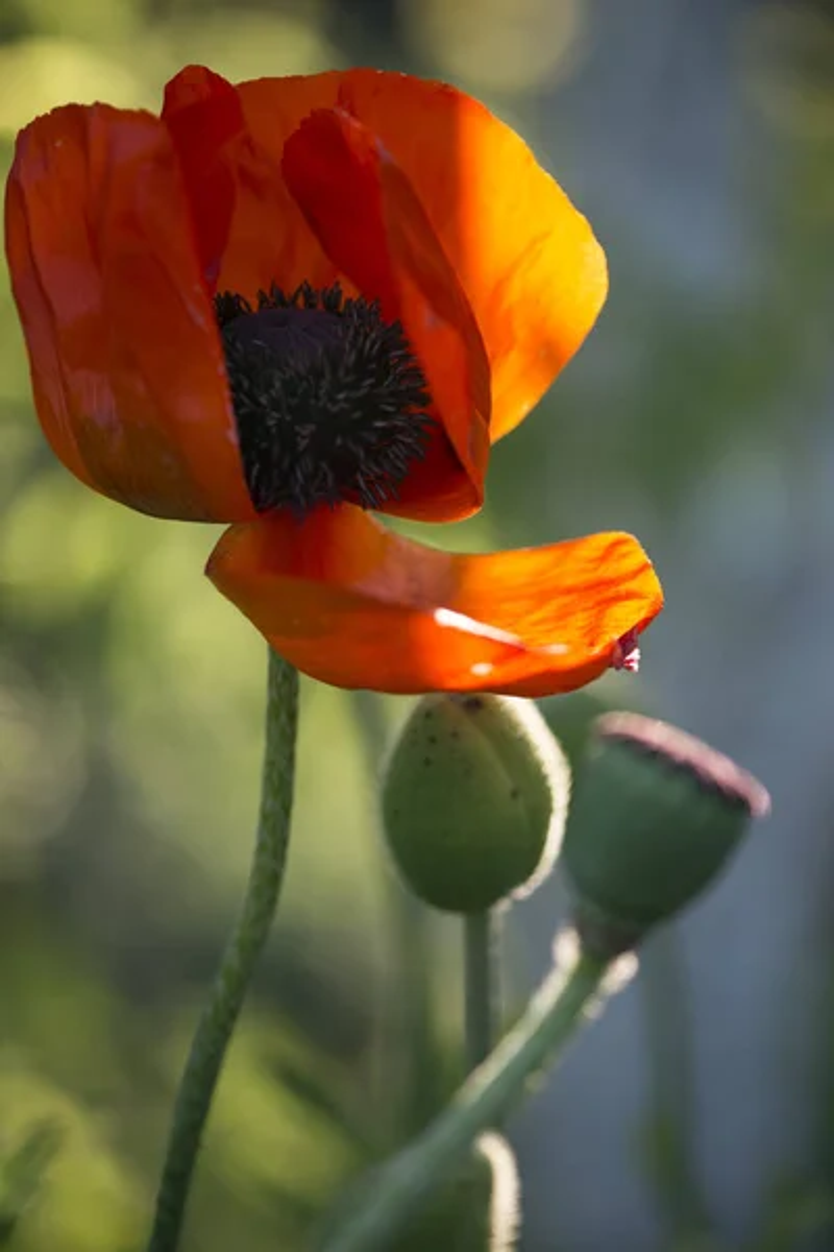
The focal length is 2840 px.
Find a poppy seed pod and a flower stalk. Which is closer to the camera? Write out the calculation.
Poppy seed pod: pixel (649, 827), depth ≈ 43.7 cm
Flower stalk: pixel (232, 956), depth ≈ 37.1 cm
Comparison: 37.1 < 43.7
Closer to the camera: flower stalk
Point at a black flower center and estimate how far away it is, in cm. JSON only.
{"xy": [322, 397], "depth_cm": 38.2}
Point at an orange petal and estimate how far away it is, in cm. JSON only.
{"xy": [436, 606], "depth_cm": 37.9}
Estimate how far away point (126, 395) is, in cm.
35.3
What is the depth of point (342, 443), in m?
0.384
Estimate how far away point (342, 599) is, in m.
0.350
